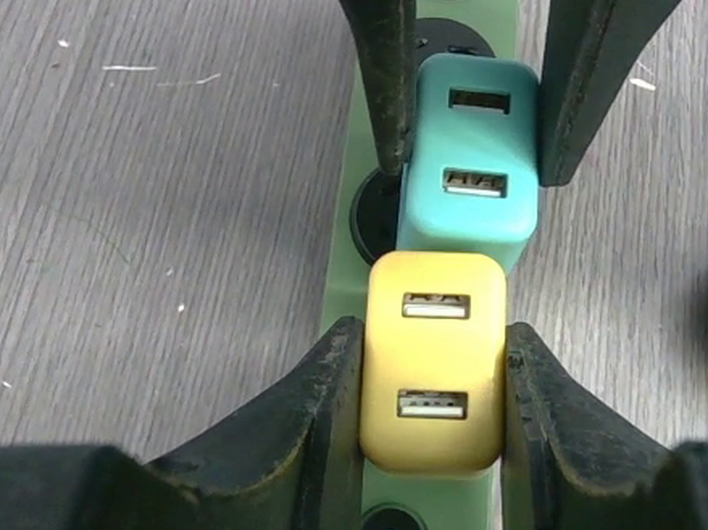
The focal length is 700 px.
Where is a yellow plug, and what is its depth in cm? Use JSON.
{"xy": [437, 292], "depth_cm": 12.8}
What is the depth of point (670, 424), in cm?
19.8
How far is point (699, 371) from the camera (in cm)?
20.3
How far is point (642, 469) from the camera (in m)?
0.073
